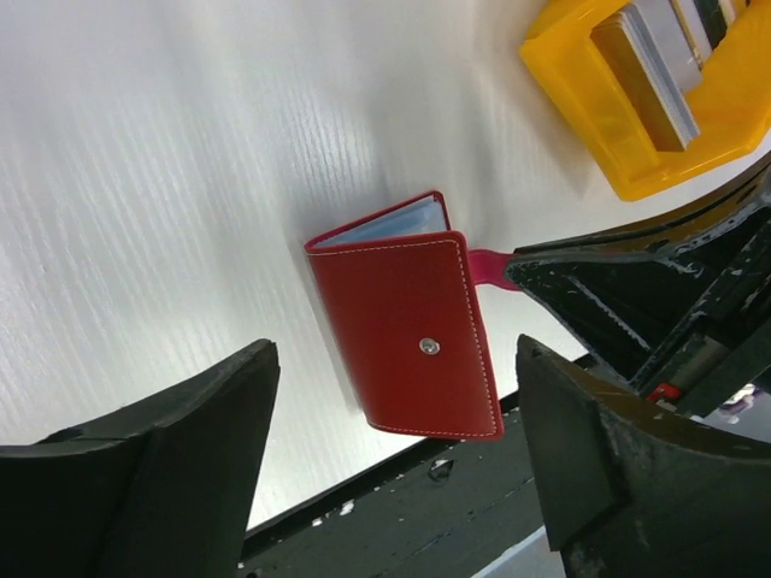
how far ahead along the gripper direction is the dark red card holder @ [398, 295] 1.8 inches
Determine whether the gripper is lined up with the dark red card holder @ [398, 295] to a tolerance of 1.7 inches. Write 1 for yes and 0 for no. 1
